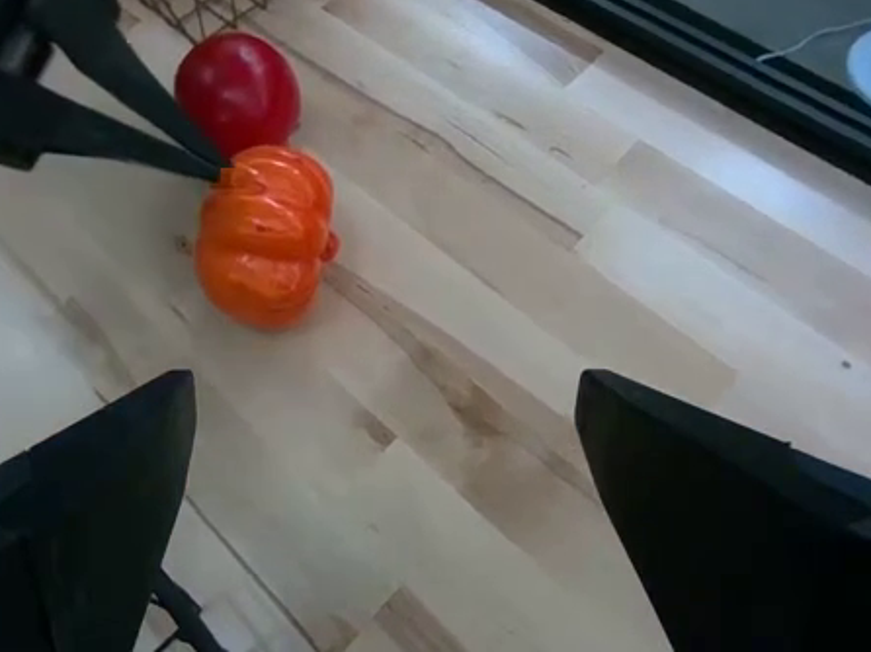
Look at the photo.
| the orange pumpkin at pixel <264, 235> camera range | 27.1 cm |
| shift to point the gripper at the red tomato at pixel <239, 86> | left: 6.4 cm, then up: 4.1 cm |
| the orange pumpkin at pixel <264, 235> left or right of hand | left |
